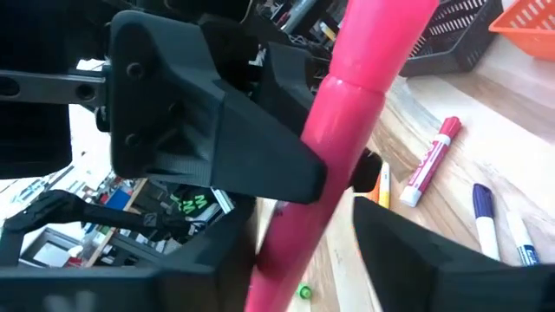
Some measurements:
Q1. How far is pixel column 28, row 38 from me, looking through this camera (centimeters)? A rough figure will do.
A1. 9 cm

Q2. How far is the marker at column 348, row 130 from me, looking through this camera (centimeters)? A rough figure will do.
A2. 7 cm

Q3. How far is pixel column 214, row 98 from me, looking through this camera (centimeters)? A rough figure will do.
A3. 8 cm

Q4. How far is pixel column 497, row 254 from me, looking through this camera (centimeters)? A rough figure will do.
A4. 23 cm

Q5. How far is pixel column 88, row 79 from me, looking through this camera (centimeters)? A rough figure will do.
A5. 10 cm

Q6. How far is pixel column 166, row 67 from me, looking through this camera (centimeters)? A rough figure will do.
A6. 9 cm

